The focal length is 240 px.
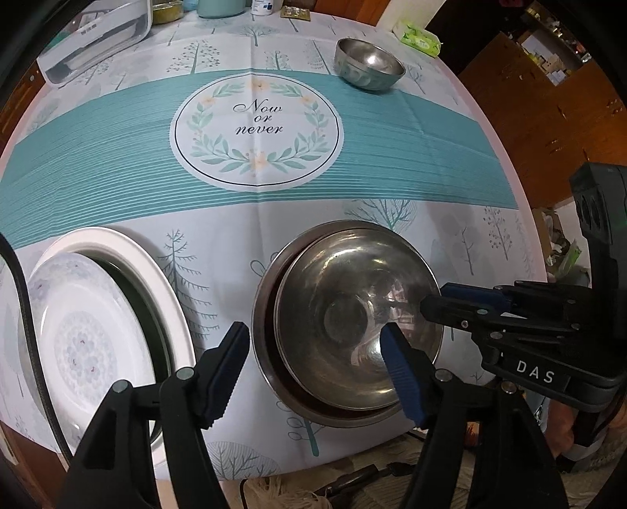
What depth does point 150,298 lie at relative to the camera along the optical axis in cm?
15.0

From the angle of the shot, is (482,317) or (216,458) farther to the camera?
(216,458)

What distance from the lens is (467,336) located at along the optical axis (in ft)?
0.786

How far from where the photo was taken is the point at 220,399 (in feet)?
0.241

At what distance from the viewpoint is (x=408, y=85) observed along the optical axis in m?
0.335

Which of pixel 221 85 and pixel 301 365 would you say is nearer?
pixel 301 365

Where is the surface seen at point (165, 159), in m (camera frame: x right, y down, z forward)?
(-0.147, -0.107, 0.193)

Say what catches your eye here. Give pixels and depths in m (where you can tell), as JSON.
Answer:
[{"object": "bench", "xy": [117, 165], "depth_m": 0.176}, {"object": "white floral-patterned plate", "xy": [82, 345]}, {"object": "larger white-rimmed dish", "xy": [156, 274], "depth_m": 0.156}, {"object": "green packet", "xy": [419, 37]}]

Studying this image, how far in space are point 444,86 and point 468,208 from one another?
1.212 ft

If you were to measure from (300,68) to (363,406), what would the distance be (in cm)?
41.3

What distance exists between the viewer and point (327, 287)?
16.5cm

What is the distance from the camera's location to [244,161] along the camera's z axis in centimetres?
21.3

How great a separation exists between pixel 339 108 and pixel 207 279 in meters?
0.262

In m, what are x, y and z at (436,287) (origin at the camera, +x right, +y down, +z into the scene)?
(0.091, 0.016, 0.160)

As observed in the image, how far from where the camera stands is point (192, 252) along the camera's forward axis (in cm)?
18.4

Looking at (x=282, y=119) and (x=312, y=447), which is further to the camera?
(x=282, y=119)

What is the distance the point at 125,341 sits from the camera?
0.489 feet

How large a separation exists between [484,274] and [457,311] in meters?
0.208
